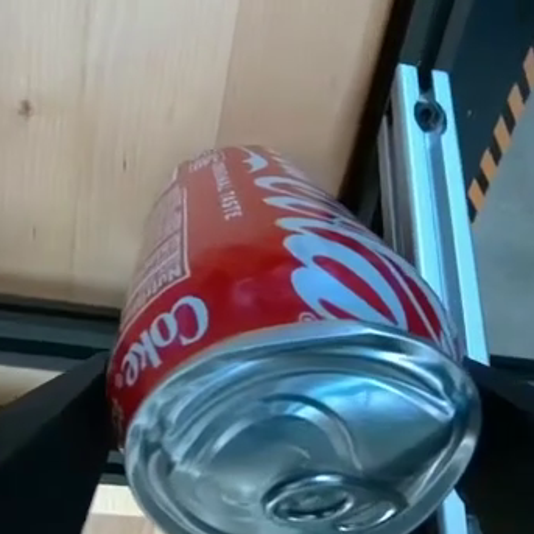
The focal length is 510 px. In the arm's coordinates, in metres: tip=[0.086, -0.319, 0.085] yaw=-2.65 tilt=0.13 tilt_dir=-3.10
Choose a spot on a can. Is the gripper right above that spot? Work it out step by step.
Can: pixel (295, 399)
Where the gripper would land: (267, 373)
Gap right in the picture: about -0.002 m
Gap up in the picture: about 0.013 m (as if seen from straight overhead; perspective puts the point's pixel below the landing spot)
Picture right, in the arm's axes = (cos(yaw), sin(yaw)) = (cos(-2.65), sin(-2.65)) = (-0.882, -0.472)
Picture up, in the arm's axes = (-sin(yaw), cos(yaw)) = (0.472, -0.882)
Move = gap right * picture right + gap up * picture up = -0.002 * (-0.882, -0.472) + 0.013 * (0.472, -0.882) = (0.008, -0.011) m
Target = tip + move = (0.086, -0.319) + (0.008, -0.011) = (0.094, -0.330) m
Distance to move = sqrt(0.008^2 + (-0.011)^2) = 0.014 m
Lined up (within 0.02 m)? 0.014 < 0.02, so yes
